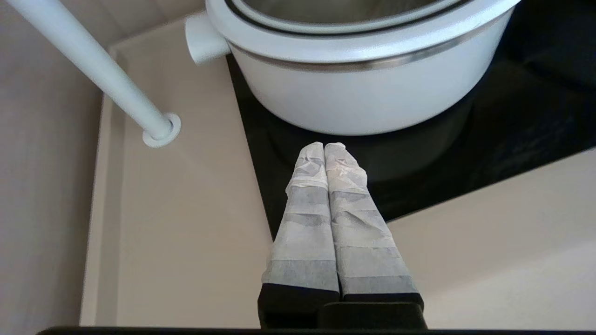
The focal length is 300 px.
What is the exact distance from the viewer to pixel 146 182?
1.262 ft

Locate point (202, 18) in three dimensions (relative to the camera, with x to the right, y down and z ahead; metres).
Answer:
(-0.114, -0.175, 0.349)

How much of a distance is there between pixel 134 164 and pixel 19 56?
0.181 meters

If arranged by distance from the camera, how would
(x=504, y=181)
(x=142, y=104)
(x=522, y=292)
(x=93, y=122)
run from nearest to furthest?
(x=522, y=292)
(x=504, y=181)
(x=142, y=104)
(x=93, y=122)

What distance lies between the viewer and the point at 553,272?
0.857 ft

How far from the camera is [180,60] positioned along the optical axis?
0.491 m

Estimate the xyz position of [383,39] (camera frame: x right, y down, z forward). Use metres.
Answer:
(0.065, -0.104, 0.242)

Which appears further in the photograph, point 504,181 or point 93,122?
point 93,122

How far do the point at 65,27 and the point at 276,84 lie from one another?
0.643ft

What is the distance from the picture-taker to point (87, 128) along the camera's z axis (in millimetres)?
430

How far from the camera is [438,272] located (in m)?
0.277

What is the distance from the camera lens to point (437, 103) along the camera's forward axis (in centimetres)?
32.0

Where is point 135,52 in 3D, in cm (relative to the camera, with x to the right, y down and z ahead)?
(-28.4, -20.3, 52.0)

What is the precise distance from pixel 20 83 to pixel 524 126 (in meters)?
0.568

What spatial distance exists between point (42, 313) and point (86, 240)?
3.59 inches

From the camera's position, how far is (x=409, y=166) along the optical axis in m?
0.327

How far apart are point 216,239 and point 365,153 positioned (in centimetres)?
18.9

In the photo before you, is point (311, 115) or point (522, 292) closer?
point (522, 292)

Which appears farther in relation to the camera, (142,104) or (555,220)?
(142,104)

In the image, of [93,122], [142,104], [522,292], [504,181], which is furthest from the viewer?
[93,122]

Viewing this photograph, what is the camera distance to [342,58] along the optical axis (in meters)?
0.248

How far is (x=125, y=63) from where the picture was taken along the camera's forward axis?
51.7 cm

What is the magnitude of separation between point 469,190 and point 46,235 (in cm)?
44.3
